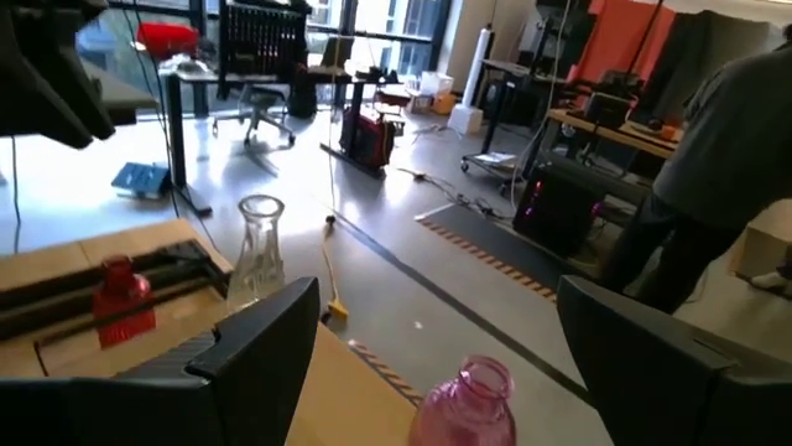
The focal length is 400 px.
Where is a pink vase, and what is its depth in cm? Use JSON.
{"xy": [463, 416], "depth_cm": 21.5}
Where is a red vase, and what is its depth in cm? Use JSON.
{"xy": [121, 292], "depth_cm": 44.8}
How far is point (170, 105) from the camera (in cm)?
211.6
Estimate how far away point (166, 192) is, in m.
2.35
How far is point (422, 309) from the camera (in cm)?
196.8
